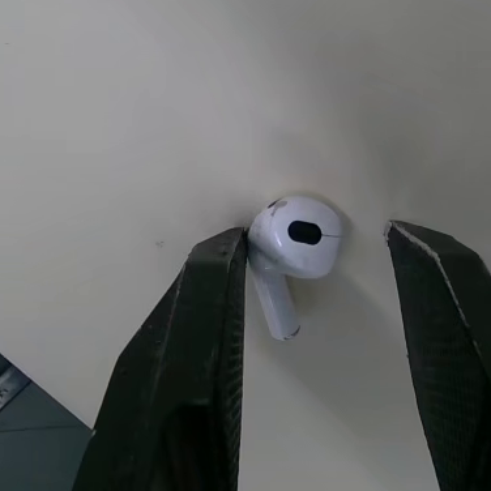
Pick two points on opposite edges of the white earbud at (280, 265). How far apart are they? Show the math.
Actual size ≈ 2.5 cm
Endpoints: (261, 302), (317, 199)
Size in the image = √((317 − 261)² + (302 − 199)²) = 117 px
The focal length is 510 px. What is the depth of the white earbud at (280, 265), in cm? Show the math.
Distance = focal length × actual size ÷ size in the image = 510 × 2.5 ÷ 117 = 10.9 cm
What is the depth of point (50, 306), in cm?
11.5
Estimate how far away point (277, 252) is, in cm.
9.9
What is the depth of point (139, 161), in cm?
10.6
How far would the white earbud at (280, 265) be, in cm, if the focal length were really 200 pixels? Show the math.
Distance = focal length × actual size ÷ size in the image = 200 × 2.5 ÷ 117 = 4.3 cm
